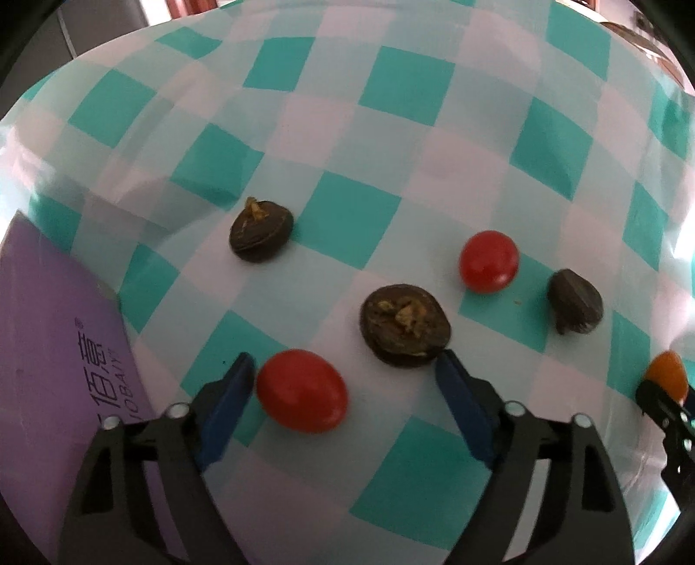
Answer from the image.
Say the depth of the red tomato near (302,390). Give it in centimeters. -> approx. 9.6 centimeters
Please report the distance between the lens and the dark wrinkled fruit near (405,324). Give it in centimeters. -> approx. 10.8 centimeters
How far is point (348,363) from where the picture was taken, in centimeters? -> approx. 11.9 centimeters
Please identify which of point (471,130) and point (361,497) is nearest the camera. -> point (361,497)
Need depth of point (523,96) from the camera. Give it in centimeters. -> approx. 11.0 centimeters
closest to cam between point (233,344) and point (386,476)? -> point (386,476)
Give me the depth of point (535,248). Give it in centimeters. -> approx. 12.9 centimeters
